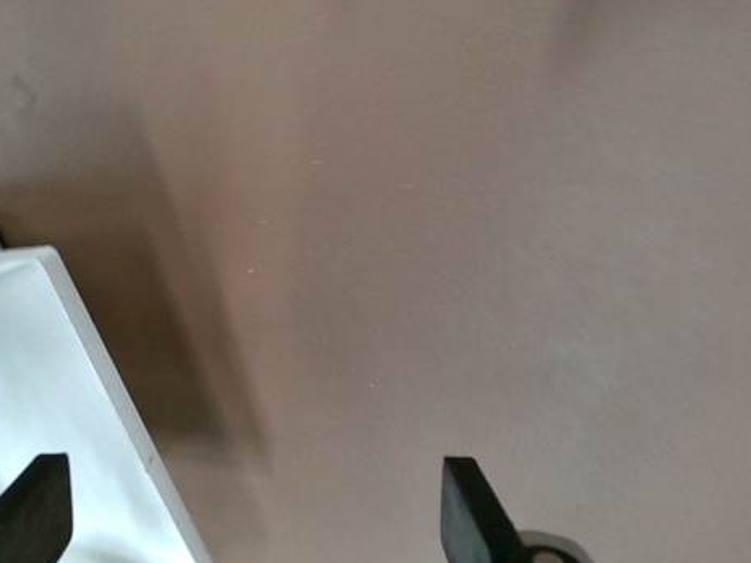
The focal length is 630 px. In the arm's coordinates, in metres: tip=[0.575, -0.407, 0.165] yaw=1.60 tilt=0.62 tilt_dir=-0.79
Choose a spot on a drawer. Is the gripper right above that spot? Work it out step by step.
Drawer: at (15, 377)
Going straight down, the gripper lands at: (438, 229)
Offset right in the image ≈ -0.230 m
Offset up in the image ≈ -0.114 m
Image right, in the arm's axes = (cos(yaw), sin(yaw)) = (cos(1.60), sin(1.60)) = (-0.029, 1.000)
Image up, in the arm's axes = (-sin(yaw), cos(yaw)) = (-1.000, -0.029)
Move = offset right × image right + offset up × image up = -0.230 × (-0.029, 1.000) + (-0.114) × (-1.000, -0.029) = (0.121, -0.227) m
New position = tip + move = (0.575, -0.407) + (0.121, -0.227) = (0.696, -0.634) m
Distance to move = √(0.121² + (-0.227)²) = 0.257 m
Lined up (within 0.02 m)? 0.257 ≥ 0.02, so no
